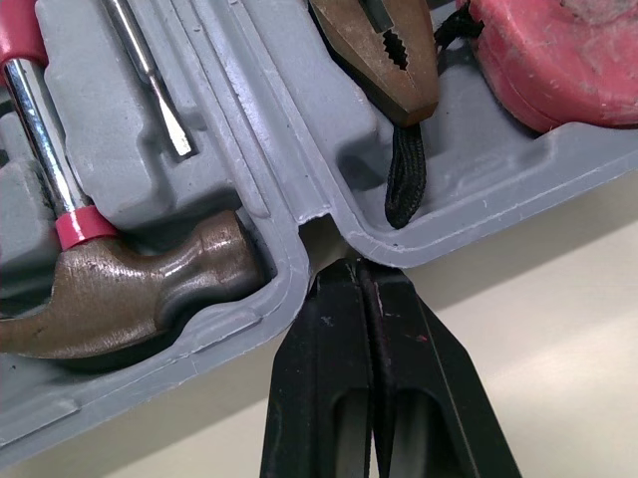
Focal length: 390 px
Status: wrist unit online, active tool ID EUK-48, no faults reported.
How far is the hammer at [140, 288] from me, looking through this camera (inches)? Roughly is fine. Leave out the unit.

3

Depth of the surface at [119, 390] from the viewer (inches)? Roughly is fine. Leave out the unit.

3

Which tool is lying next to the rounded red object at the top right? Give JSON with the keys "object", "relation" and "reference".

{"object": "pliers", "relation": "next to", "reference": "rounded red object"}

Next, the distance between the tool case at [558, 164] and the hammer at [140, 288]. In inches, please. Roughly is fine. Leave out the unit.

4

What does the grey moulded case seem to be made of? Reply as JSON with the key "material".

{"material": "plastic"}

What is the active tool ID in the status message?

EUK-48

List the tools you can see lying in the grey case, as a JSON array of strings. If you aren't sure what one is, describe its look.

["hammer", "screwdriver", "pliers", "rounded red object with a black strap, probably a tape measure"]

depth of the tool case at [558, 164]
In inches, please. Roughly is fine. Leave out the unit.

3

